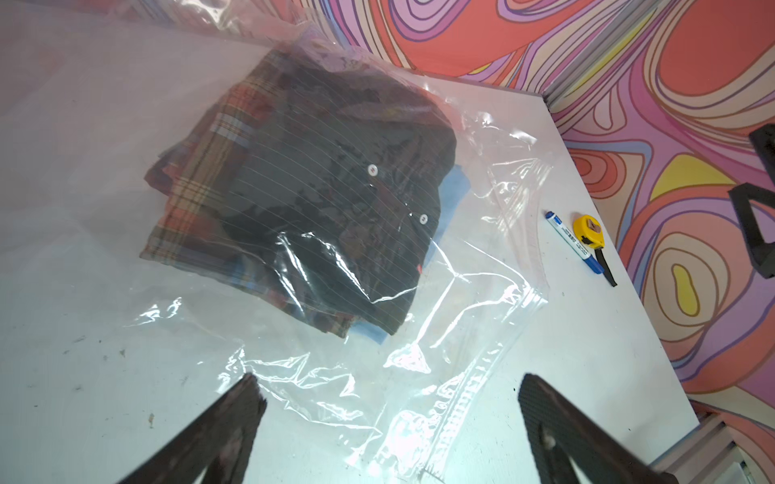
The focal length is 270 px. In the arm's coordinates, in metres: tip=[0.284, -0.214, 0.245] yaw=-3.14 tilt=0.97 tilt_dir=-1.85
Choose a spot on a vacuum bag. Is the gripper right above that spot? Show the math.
Vacuum bag: at (440, 319)
Where the gripper would land: (306, 381)
Error right in the image ≈ 0.168 m
Error up in the image ≈ 0.070 m
Image right, in the arm's axes = (cos(yaw), sin(yaw)) = (cos(-3.14), sin(-3.14)) = (-1.000, -0.002)
Image up, in the arm's axes = (-sin(yaw), cos(yaw)) = (0.002, -1.000)
Move = error right × image right + error up × image up = 0.168 × (-1.000, -0.002) + 0.070 × (0.002, -1.000) = (-0.168, -0.070) m
New position = tip + move = (0.284, -0.214) + (-0.168, -0.070) = (0.116, -0.284) m
Distance to move = √((-0.168)² + (-0.070)²) = 0.182 m
Lined up (within 0.02 m)? 0.182 ≥ 0.02, so no
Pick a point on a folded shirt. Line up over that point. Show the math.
Folded shirt: at (335, 201)
Where the gripper would land: (306, 381)
Error right in the image ≈ -0.005 m (as if seen from straight overhead; perspective puts the point's pixel right of the landing spot)
Error up in the image ≈ 0.146 m
Image right, in the arm's axes = (cos(yaw), sin(yaw)) = (cos(-3.14), sin(-3.14)) = (-1.000, -0.002)
Image up, in the arm's axes = (-sin(yaw), cos(yaw)) = (0.002, -1.000)
Move = error right × image right + error up × image up = -0.005 × (-1.000, -0.002) + 0.146 × (0.002, -1.000) = (0.005, -0.146) m
New position = tip + move = (0.284, -0.214) + (0.005, -0.146) = (0.289, -0.360) m
Distance to move = √(0.005² + (-0.146)²) = 0.146 m
Lined up to begin with (within 0.02 m)? 0.146 ≥ 0.02, so no
